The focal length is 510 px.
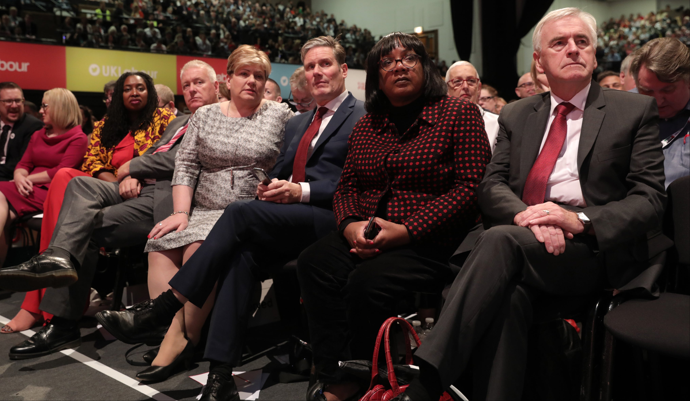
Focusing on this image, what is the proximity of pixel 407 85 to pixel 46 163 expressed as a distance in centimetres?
309

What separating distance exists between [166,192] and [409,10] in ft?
54.2

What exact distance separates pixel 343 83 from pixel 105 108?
8.43 m

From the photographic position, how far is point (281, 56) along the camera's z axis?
1220 cm

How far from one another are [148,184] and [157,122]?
1.66 feet

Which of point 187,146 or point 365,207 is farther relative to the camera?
point 187,146

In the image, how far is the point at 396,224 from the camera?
1.91m

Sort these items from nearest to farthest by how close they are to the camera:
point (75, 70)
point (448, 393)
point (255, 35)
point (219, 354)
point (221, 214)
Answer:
point (448, 393) < point (219, 354) < point (221, 214) < point (75, 70) < point (255, 35)

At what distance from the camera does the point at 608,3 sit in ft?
57.0

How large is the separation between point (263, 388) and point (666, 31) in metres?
16.8

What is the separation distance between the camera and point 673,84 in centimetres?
210

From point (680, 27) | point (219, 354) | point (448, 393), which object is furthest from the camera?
point (680, 27)

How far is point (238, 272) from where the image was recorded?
7.08ft

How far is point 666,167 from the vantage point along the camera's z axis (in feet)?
7.08

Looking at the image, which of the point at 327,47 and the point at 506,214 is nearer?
the point at 506,214

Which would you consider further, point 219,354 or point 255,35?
point 255,35

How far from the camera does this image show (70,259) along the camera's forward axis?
8.64ft

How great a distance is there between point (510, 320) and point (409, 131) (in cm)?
88

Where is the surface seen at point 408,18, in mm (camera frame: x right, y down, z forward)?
(2190, -6306, 17812)

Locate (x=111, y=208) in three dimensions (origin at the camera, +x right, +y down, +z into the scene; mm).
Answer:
(-1301, 47, 2861)

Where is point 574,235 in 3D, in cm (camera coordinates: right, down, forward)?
(72, 11, 160)

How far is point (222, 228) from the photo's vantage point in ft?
7.09

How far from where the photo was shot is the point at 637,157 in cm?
167
